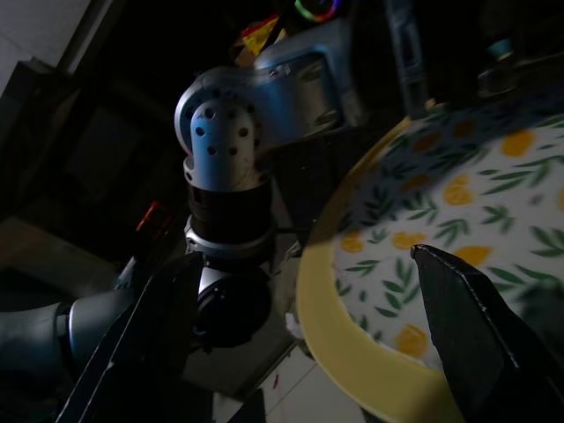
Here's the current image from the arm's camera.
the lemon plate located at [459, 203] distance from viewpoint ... 7.0 inches
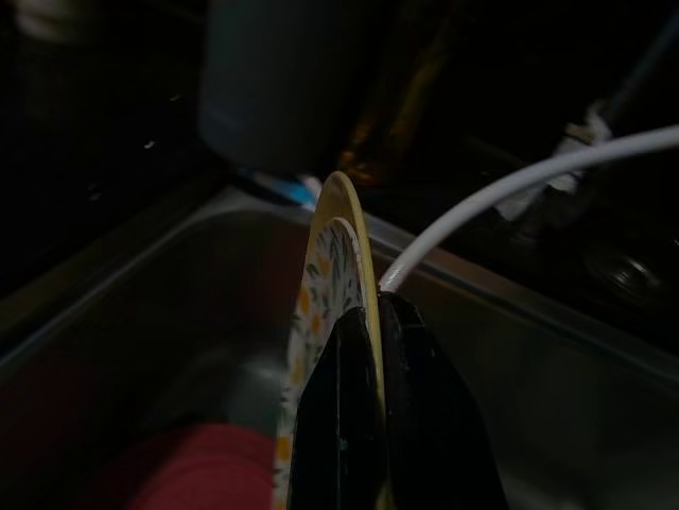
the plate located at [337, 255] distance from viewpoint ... 6.4 inches
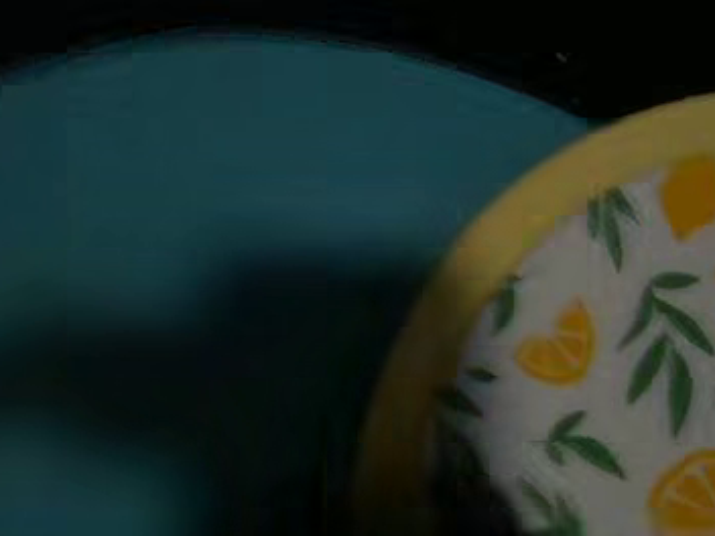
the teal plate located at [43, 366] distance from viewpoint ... 5.0 inches
